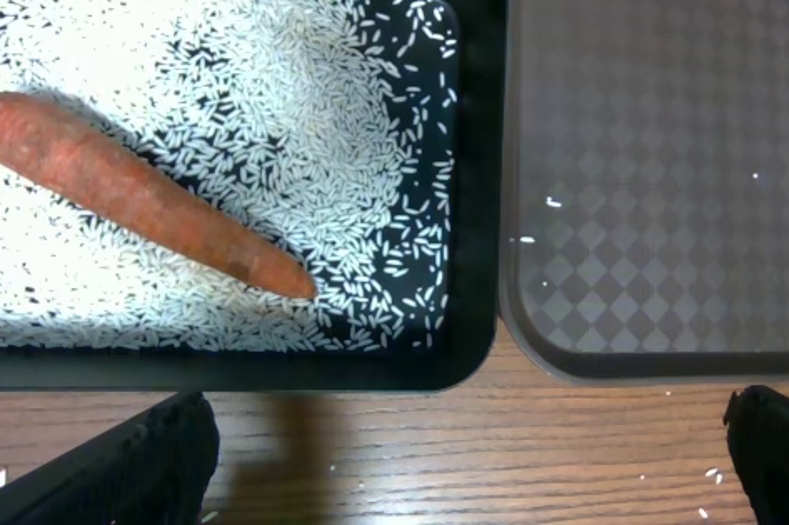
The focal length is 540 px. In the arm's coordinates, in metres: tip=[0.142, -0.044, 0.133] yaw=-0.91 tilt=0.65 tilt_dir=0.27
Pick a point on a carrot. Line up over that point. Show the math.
Carrot: pixel (32, 134)
Going straight down, the gripper lands at: (370, 349)
Gap right in the picture ≈ -0.119 m
Gap up in the picture ≈ 0.073 m
Picture right, in the arm's axes = (cos(yaw), sin(yaw)) = (cos(-0.91), sin(-0.91)) = (0.614, -0.790)
Picture up, in the arm's axes = (-sin(yaw), cos(yaw)) = (0.790, 0.614)
Move = gap right * picture right + gap up * picture up = -0.119 * (0.614, -0.790) + 0.073 * (0.790, 0.614) = (-0.015, 0.139) m
Goal = tip + move = (0.142, -0.044) + (-0.015, 0.139) = (0.127, 0.095) m
Distance to move = sqrt((-0.015)^2 + 0.139^2) = 0.140 m
Already lined up (within 0.02 m)? 0.140 >= 0.02, so no
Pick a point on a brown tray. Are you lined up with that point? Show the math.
Brown tray: pixel (739, 210)
Going straight down, the gripper lands at: (370, 349)
Gap right in the picture ≈ 0.193 m
Gap up in the picture ≈ 0.071 m
Picture right, in the arm's axes = (cos(yaw), sin(yaw)) = (cos(-0.91), sin(-0.91)) = (0.614, -0.790)
Picture up, in the arm's axes = (-sin(yaw), cos(yaw)) = (0.790, 0.614)
Move = gap right * picture right + gap up * picture up = 0.193 * (0.614, -0.790) + 0.071 * (0.790, 0.614) = (0.175, -0.109) m
Goal = tip + move = (0.142, -0.044) + (0.175, -0.109) = (0.317, -0.153) m
Distance to move = sqrt(0.175^2 + (-0.109)^2) = 0.206 m
Lined up (within 0.02 m)? 0.206 >= 0.02, so no
